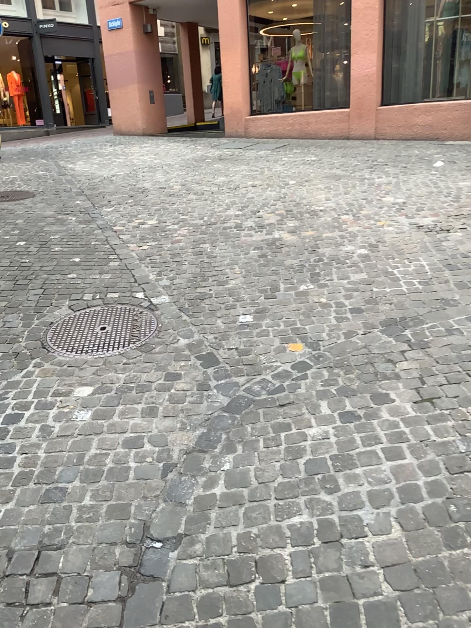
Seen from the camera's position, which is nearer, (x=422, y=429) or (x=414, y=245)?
(x=422, y=429)

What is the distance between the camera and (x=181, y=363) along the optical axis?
2934 millimetres

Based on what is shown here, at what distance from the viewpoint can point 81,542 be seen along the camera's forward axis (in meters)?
1.83

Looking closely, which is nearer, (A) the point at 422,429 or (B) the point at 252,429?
(A) the point at 422,429

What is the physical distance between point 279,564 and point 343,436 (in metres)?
0.66

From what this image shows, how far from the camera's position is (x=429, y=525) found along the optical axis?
1.73 meters

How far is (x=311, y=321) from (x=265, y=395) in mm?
827

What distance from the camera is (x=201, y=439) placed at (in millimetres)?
2326

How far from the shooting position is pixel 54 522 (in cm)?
192

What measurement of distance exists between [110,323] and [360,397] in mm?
1738

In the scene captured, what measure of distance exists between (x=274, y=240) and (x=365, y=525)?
10.4ft

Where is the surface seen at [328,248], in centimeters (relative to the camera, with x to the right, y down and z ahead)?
(79, -50, 439)

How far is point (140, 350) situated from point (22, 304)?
1.17 meters

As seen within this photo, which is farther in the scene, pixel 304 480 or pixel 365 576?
pixel 304 480

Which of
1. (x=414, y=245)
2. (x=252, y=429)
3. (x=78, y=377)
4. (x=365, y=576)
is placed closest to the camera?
(x=365, y=576)

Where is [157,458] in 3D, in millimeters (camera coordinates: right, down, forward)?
(-330, 646, 2227)

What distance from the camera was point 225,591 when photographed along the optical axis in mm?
1626

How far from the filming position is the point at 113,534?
1859 millimetres

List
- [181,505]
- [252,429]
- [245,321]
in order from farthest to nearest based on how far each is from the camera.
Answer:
[245,321] → [252,429] → [181,505]

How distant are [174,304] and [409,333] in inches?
62.1

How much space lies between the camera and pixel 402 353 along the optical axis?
278 cm

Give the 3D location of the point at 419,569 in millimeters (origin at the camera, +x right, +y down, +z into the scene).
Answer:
(566, 801, 1599)

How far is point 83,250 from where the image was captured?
4.73 meters
